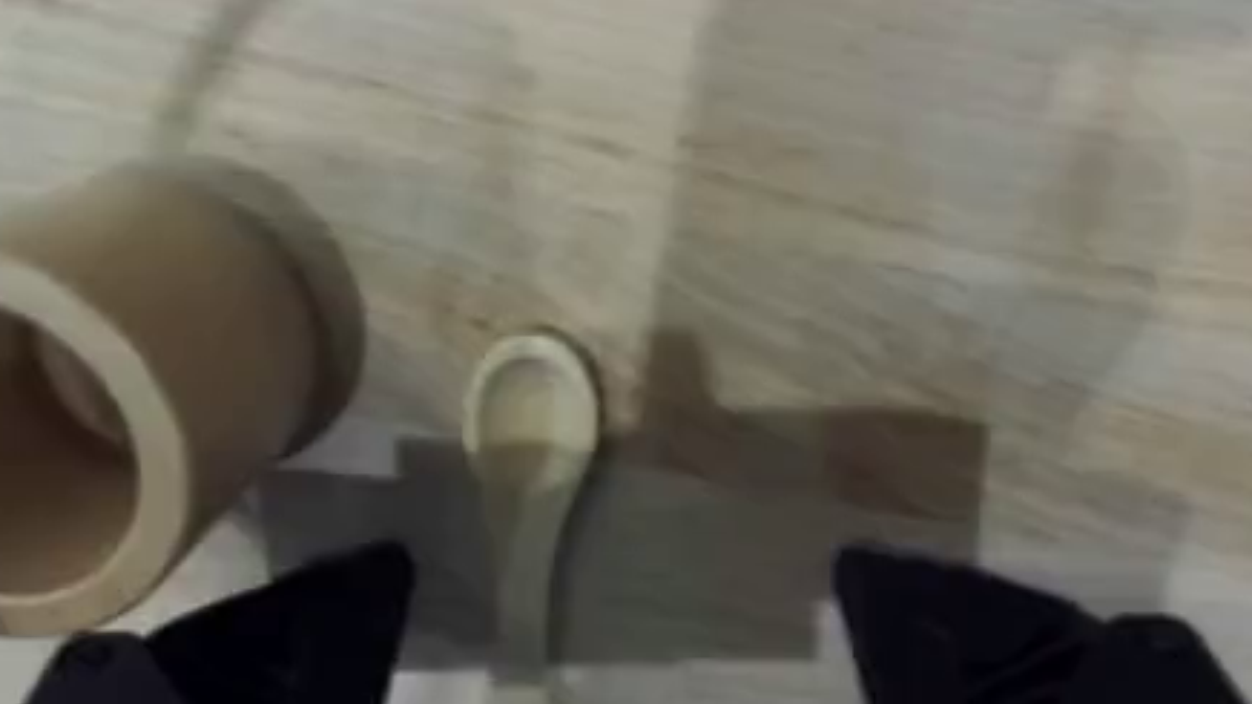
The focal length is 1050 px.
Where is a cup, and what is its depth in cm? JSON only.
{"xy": [24, 395], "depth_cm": 17.9}
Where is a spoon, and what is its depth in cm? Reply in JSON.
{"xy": [524, 524], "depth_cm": 20.4}
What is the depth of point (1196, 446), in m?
0.20
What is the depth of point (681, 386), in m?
0.19
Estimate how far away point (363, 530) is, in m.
0.21
